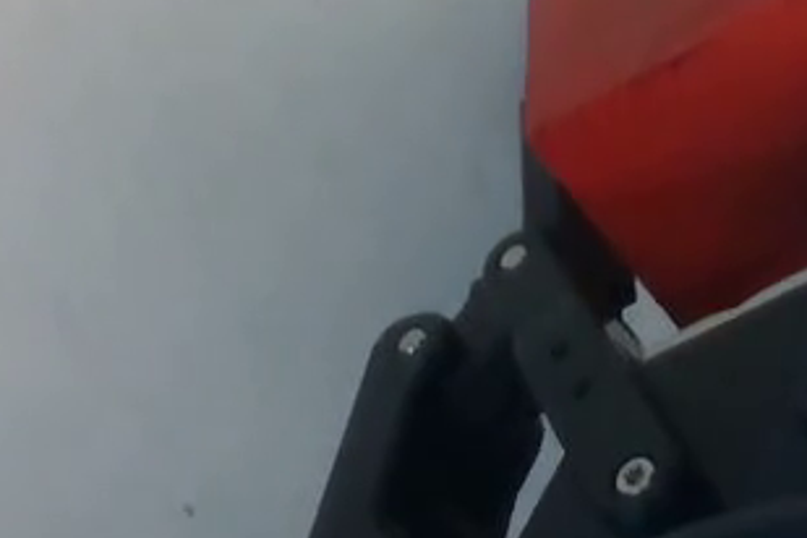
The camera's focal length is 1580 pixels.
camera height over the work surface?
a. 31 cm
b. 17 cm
a.

